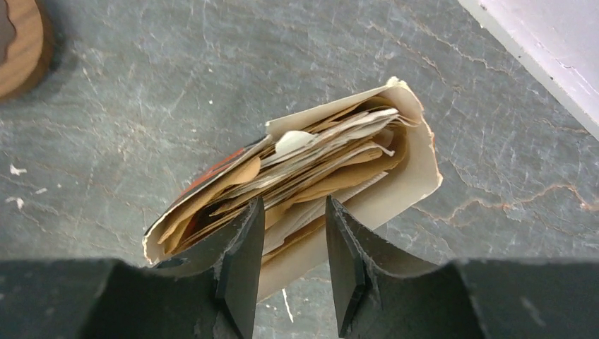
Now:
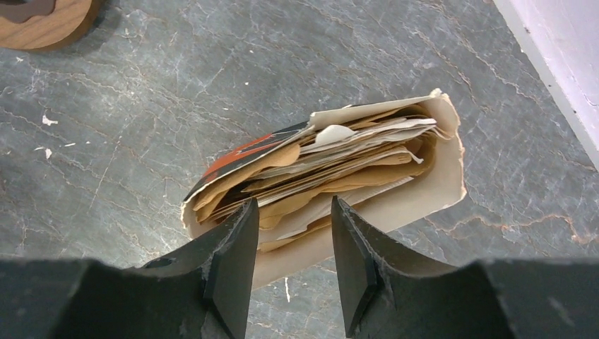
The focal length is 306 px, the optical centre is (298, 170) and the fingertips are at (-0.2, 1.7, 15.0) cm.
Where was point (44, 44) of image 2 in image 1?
[2, 94]
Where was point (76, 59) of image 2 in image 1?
[38, 105]
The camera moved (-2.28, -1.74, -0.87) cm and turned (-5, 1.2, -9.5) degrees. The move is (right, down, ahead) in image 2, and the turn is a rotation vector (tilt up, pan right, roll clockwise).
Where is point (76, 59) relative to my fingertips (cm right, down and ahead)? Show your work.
Same point in image 1: (38, 105)
Lens distortion: small
With the camera's turn undone = (38, 105) rotated by (5, -1.2, 9.5) degrees = (36, 30)
Shift in x = 36 − 76 = -40 px
Pixels from centre = 36 − 298 = -262 px
Depth = (focal length × move right − pixels from centre × move ahead) / shift = (306 × (-2.28) − (-262) × (-0.87)) / (-40) = (-697.68 − 227.94) / (-40) = -925.62 / (-40) = 23.1 cm
Right of the camera ≈ -16.9 cm
Down from the camera ≈ -8.5 cm
From the fingertips = (right, down, depth) − fingertips = (-16.9, -8.5, 23.1) − (-0.2, 1.7, 15.0) = (-16.7, -10.2, 8.1) cm
If I closed now, would that point be between the fingertips? no
